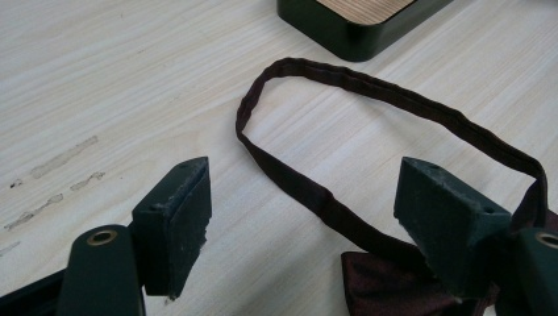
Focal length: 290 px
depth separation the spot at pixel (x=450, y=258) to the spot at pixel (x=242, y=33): 5.9 in.
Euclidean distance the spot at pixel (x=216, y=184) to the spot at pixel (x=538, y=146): 7.6 in.
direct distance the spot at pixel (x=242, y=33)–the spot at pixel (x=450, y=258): 8.1 in.
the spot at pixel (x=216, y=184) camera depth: 6.2 in.
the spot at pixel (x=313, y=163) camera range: 6.5 in.
